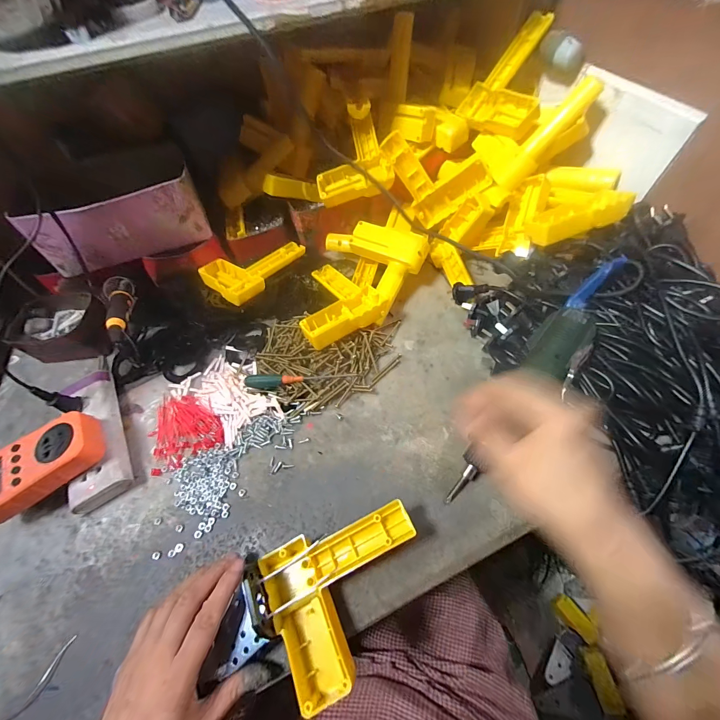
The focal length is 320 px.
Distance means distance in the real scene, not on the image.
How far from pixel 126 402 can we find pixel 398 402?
0.362m

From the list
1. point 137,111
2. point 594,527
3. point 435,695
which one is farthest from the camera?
point 137,111

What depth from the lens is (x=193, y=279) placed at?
1.636 feet

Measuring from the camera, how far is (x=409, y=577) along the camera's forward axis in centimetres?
29.9

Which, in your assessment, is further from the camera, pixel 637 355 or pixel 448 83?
pixel 448 83

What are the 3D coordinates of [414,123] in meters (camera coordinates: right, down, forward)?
(0.082, -0.352, 0.470)

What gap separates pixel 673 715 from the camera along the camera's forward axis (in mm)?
197

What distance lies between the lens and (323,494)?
1.133ft

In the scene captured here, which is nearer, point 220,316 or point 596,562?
point 596,562

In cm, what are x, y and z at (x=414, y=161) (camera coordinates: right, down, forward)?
(7.9, -28.8, 45.6)

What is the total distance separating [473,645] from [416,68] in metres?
0.856

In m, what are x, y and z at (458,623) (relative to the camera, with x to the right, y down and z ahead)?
(0.126, 0.337, 0.403)

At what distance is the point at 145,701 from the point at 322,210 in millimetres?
571

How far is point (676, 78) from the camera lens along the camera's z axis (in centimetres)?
35.7

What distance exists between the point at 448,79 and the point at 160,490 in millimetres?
695

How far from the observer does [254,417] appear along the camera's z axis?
0.396 meters

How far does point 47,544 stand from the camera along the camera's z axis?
1.100 ft

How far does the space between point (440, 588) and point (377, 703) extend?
0.450 feet

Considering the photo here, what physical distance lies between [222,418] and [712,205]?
2.104 ft

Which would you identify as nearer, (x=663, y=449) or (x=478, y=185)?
(x=663, y=449)

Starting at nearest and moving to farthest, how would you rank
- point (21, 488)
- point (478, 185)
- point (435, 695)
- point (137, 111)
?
point (21, 488)
point (435, 695)
point (478, 185)
point (137, 111)

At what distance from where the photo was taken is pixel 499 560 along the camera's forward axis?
3.191 feet

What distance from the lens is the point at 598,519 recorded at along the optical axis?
199mm
